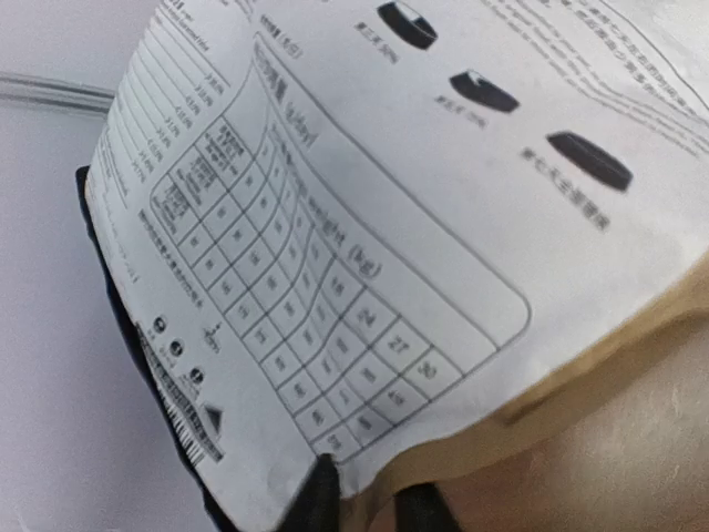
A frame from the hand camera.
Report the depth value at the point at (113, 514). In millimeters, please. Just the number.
238
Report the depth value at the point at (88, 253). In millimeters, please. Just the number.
329
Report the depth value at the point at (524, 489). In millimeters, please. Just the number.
169
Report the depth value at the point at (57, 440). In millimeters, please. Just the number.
231
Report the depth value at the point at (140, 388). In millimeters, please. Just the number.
318
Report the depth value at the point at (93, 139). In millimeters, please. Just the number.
380
